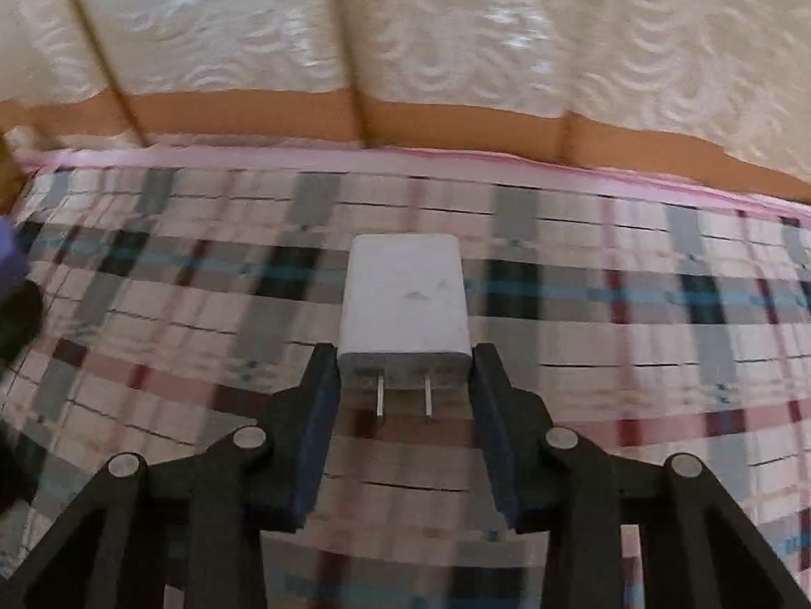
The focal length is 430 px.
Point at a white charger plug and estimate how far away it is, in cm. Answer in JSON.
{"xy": [405, 332], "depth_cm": 11.7}
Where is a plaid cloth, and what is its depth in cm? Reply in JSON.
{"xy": [748, 338], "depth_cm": 13.3}
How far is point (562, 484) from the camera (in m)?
0.065
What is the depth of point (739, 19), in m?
0.114
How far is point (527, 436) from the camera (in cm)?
7.7
